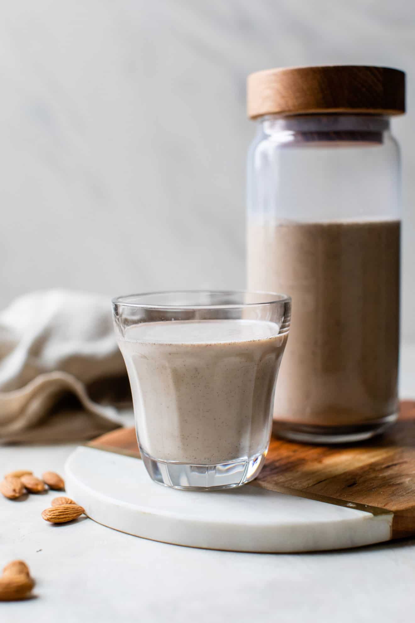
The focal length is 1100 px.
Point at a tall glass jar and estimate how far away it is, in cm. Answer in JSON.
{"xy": [328, 244], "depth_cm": 62.8}
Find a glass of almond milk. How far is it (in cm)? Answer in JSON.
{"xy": [202, 380], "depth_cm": 54.8}
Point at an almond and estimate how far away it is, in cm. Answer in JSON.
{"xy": [62, 513], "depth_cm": 55.7}
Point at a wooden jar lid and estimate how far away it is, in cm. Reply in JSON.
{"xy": [326, 91], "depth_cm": 61.1}
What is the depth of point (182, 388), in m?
0.551
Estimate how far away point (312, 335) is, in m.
0.640
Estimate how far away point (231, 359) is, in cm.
54.8
